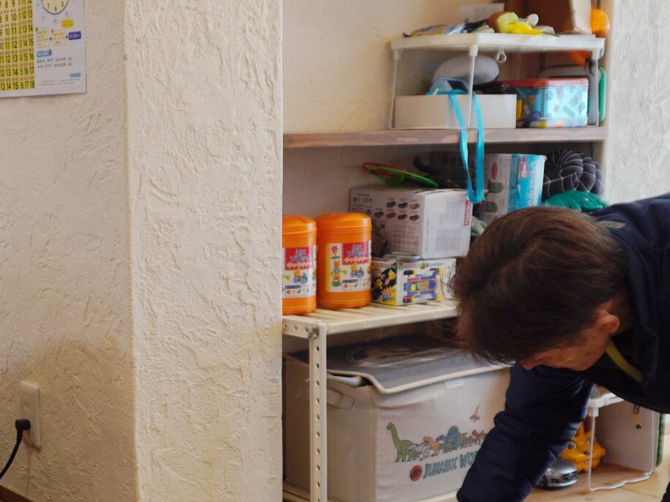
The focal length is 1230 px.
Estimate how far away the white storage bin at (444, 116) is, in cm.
278.5
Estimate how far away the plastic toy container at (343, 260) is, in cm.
261.5
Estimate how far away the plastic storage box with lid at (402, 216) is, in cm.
272.9
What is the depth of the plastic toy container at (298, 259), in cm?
251.6
